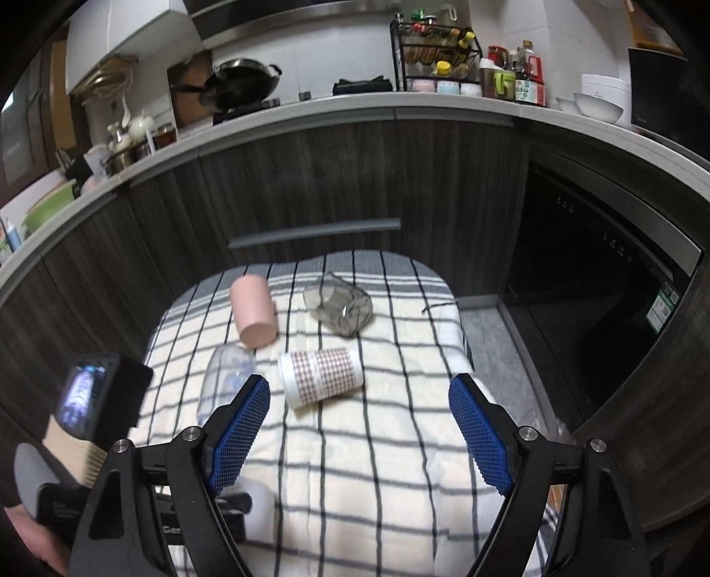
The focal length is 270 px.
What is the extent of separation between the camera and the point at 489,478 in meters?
0.068

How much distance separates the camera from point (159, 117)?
89.9cm

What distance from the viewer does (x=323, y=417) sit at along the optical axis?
0.313 metres

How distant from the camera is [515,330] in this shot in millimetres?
888

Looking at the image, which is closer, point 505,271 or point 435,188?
point 435,188

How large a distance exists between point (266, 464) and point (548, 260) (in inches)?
31.38

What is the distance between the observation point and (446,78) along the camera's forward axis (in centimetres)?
72.4

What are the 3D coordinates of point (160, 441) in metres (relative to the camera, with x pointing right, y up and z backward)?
(-0.286, -0.197, -0.278)

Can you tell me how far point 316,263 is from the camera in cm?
57.2

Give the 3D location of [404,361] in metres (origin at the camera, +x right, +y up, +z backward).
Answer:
(0.061, -0.078, -0.363)

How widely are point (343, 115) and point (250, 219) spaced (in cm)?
43.7

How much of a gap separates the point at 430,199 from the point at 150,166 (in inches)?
36.54

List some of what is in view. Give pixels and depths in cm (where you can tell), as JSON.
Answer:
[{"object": "dark appliance", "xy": [598, 284]}, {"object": "cloth", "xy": [377, 465], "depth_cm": 25.9}, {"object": "white cup", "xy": [260, 510]}, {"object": "counter", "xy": [399, 104], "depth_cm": 56.2}]

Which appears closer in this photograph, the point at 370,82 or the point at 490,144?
the point at 490,144

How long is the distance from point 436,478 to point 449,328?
8.88 inches

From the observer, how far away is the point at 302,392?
0.290m

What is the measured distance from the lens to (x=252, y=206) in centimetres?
77.5
